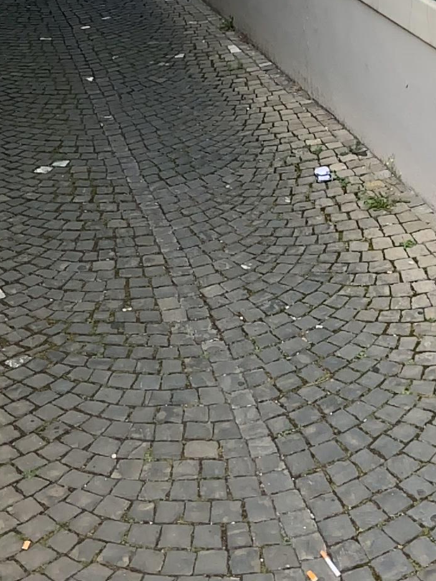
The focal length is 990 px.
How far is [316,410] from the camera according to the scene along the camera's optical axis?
2853mm

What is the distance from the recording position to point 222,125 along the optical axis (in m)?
4.95

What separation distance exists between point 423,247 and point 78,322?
50.1 inches

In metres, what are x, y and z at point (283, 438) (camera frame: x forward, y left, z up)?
(2.76, -0.18, -0.41)

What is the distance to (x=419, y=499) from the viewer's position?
8.10 feet

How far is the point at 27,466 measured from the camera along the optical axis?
8.75 ft

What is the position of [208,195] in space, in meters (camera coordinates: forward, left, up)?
(4.26, 0.04, 0.41)

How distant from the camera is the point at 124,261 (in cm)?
377

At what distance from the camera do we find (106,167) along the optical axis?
182 inches

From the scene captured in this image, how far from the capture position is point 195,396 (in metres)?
2.96

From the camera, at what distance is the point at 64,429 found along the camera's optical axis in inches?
111

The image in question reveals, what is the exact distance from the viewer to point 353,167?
431 cm

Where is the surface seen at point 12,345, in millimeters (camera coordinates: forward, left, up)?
(3229, 648, -171)
